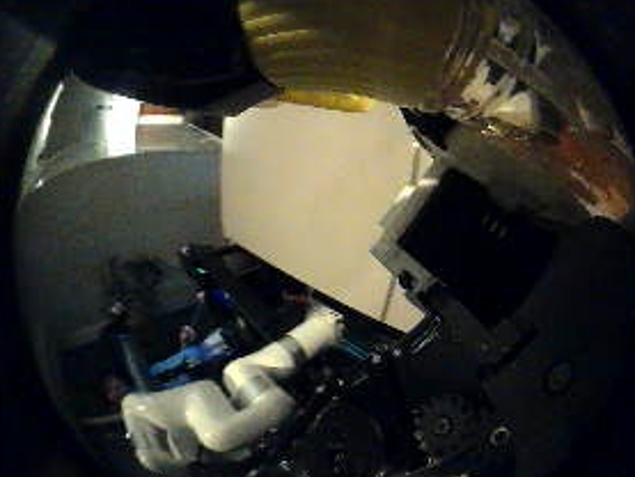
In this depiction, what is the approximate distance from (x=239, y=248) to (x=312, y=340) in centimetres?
87.0

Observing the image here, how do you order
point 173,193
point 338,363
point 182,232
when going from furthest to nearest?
point 182,232
point 173,193
point 338,363

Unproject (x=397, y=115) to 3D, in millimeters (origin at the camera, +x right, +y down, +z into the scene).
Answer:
(132, -211, 240)

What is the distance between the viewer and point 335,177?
34.7cm

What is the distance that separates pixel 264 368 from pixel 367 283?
0.303 meters

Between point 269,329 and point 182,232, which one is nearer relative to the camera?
point 269,329

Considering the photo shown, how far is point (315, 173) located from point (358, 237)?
0.175 metres

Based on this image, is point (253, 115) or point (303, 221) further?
point (253, 115)

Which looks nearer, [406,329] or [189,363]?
[406,329]

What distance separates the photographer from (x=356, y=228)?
333 millimetres

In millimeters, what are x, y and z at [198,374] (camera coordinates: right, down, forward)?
(-553, 604, 549)

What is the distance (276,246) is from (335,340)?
0.338 m

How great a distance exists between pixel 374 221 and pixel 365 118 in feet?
0.645

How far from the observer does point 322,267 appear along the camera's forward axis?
16.18 inches

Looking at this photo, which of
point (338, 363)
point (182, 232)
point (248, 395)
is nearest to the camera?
point (248, 395)

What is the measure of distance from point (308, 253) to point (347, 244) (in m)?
0.119

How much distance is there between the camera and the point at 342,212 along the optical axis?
349mm

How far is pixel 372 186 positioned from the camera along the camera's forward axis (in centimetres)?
29.8

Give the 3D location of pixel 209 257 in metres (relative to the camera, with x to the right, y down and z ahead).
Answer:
(-0.614, 0.106, 0.902)

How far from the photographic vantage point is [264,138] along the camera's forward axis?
49.1cm

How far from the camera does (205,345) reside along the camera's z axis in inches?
29.21

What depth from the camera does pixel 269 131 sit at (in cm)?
47.2

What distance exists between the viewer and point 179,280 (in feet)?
5.992
